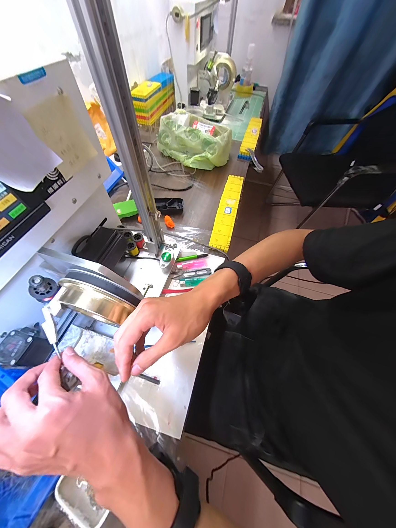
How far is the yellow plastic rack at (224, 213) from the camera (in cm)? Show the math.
Endpoints: (236, 175), (218, 249)
True span: about 25.0 cm
Span in the image = sqrt((236 - 218)^2 + (249 - 175)^2) = 76 px
Focal length: about 180 px
Distance from the camera = focal length * true span / span in the image = 180 * 25.0 / 76 = 59.2 cm
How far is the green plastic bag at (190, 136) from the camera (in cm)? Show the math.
Endpoints: (159, 128), (229, 156)
True span: about 29.7 cm
Span in the image = sqrt((229 - 159)^2 + (156 - 128)^2) = 75 px
Distance from the camera = focal length * true span / span in the image = 180 * 29.7 / 75 = 71.3 cm
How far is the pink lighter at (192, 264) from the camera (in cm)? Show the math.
Endpoints: (176, 267), (208, 262)
True span: about 8.4 cm
Span in the image = sqrt((208 - 176)^2 + (267 - 262)^2) = 32 px
Distance from the camera = focal length * true span / span in the image = 180 * 8.4 / 32 = 47.2 cm
